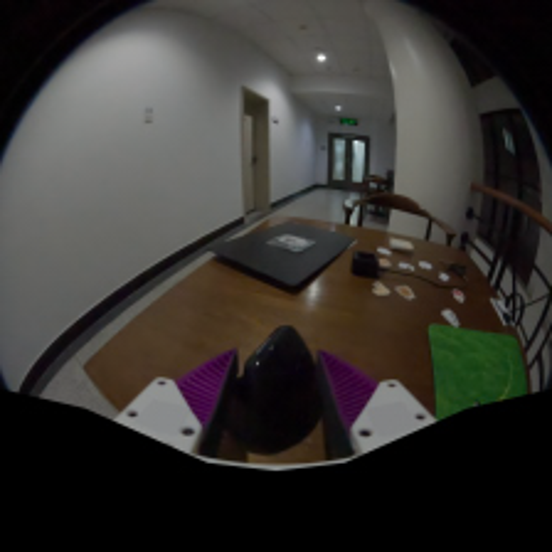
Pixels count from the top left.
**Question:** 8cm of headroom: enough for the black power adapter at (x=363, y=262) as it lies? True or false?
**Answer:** True

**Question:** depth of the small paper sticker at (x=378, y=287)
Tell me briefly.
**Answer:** About 35.0cm from the camera.

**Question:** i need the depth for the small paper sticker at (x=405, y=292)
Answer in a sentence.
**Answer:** I'd estimate 33.4cm.

